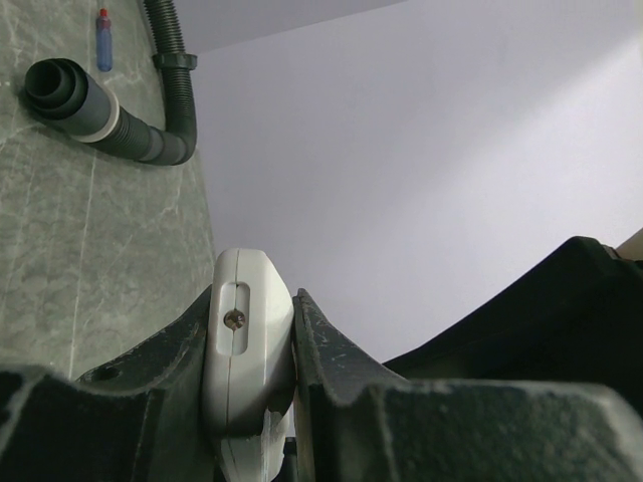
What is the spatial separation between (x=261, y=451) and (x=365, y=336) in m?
0.74

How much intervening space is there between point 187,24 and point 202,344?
0.87 metres

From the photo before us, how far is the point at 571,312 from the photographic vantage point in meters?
0.18

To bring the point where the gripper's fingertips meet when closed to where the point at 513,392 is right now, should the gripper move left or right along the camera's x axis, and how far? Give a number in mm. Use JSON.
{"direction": "right", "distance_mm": 37}

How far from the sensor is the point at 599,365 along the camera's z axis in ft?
0.56

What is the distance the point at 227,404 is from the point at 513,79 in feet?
3.10

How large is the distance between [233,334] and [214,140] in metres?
0.84

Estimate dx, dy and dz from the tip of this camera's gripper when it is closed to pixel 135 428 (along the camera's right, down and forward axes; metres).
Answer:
(0.001, 0.002, -0.104)

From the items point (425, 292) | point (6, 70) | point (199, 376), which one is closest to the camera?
point (199, 376)

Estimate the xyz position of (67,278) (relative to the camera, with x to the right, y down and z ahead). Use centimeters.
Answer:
(-21.3, 3.2, 34.4)

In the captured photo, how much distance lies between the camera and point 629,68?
87.8 cm

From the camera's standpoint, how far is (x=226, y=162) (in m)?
0.88

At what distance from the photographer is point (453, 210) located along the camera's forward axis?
0.85 meters

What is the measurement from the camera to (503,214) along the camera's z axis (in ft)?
2.79

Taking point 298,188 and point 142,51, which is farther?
point 298,188

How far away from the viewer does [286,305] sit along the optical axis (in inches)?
4.42

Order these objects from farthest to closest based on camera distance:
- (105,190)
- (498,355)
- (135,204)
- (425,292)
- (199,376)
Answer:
1. (425,292)
2. (135,204)
3. (105,190)
4. (498,355)
5. (199,376)

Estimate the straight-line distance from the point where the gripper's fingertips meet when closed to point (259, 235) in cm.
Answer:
71.6

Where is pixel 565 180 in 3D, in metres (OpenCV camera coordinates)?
(0.454, -0.114, 0.857)

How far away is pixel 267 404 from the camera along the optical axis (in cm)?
9.7

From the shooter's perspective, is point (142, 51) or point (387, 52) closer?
point (142, 51)

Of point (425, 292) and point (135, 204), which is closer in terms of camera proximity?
point (135, 204)

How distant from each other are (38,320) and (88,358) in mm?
68

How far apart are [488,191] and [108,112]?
70.2 cm

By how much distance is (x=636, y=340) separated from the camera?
0.539ft

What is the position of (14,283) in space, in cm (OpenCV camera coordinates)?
(-21.4, 3.0, 28.1)

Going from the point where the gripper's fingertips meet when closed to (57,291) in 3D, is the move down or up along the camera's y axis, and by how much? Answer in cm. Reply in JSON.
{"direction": "down", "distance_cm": 2.2}
